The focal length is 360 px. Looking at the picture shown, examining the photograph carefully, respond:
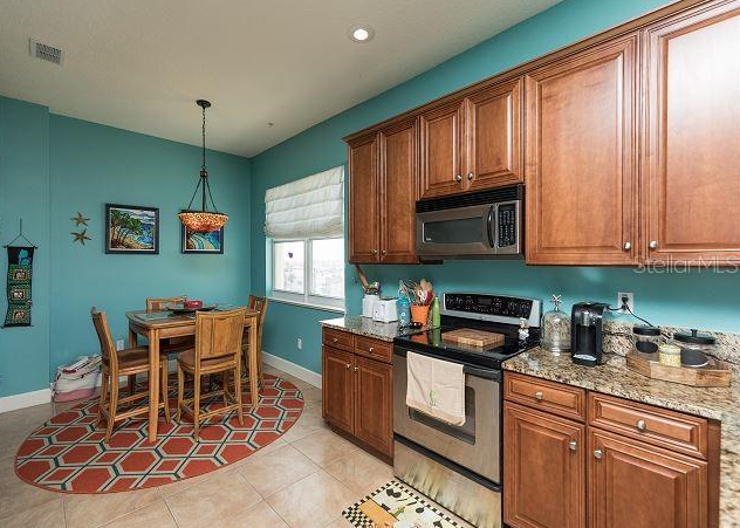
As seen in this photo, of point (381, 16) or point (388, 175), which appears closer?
point (381, 16)

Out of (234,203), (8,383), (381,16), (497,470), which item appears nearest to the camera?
(497,470)

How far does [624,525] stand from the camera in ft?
4.65

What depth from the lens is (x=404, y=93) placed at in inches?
121

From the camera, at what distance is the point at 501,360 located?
178 centimetres

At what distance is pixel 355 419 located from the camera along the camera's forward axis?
2.65m

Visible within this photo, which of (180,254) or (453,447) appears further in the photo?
(180,254)

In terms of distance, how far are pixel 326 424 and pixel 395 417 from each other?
100cm

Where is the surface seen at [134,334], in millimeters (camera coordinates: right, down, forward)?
(-2286, 680, 3508)

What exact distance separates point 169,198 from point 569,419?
470 cm

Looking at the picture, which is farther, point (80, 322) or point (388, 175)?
point (80, 322)

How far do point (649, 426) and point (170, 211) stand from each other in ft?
16.1

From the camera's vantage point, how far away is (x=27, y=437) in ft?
9.45

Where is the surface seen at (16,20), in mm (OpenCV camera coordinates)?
(-2225, -1534, 2279)

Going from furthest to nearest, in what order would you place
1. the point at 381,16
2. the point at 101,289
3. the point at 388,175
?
the point at 101,289 → the point at 388,175 → the point at 381,16

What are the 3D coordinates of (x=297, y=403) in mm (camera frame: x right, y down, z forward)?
(-707, 1366, 3556)

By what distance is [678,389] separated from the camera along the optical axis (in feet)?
4.61

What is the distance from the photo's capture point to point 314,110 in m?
3.67

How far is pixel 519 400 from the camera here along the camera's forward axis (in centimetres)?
173

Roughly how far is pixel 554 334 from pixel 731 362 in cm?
69

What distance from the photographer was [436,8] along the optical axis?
86.4 inches

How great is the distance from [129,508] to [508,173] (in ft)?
9.37

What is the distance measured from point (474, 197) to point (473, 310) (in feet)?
2.67
